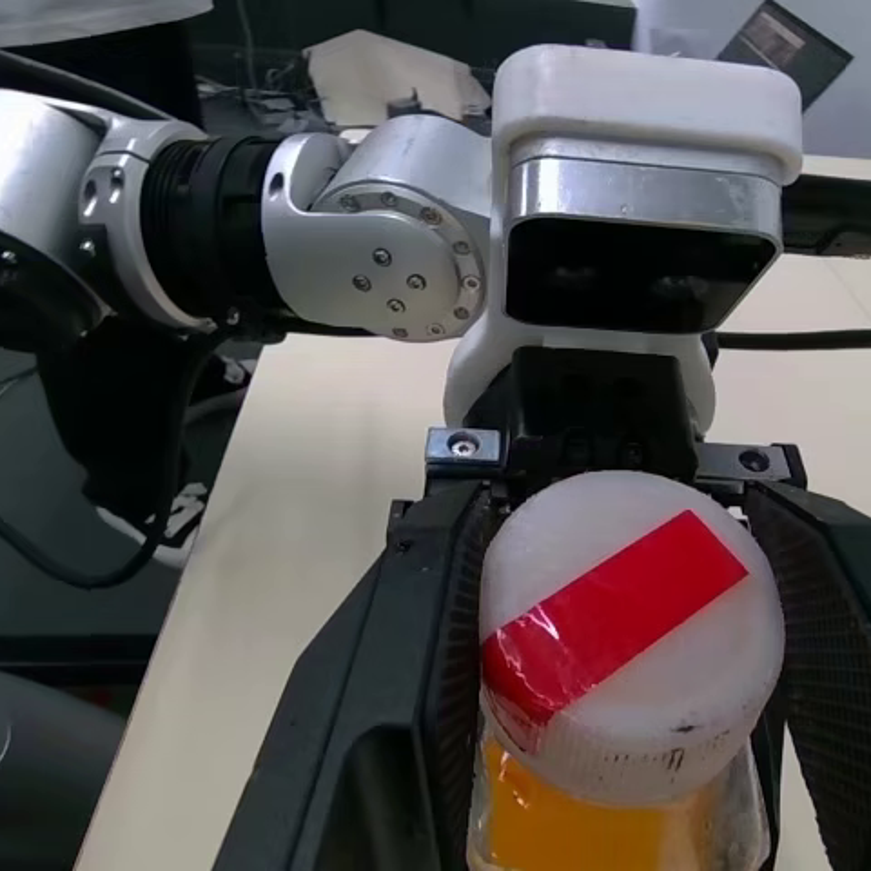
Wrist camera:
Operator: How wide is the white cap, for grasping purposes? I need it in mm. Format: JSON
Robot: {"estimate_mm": 35}
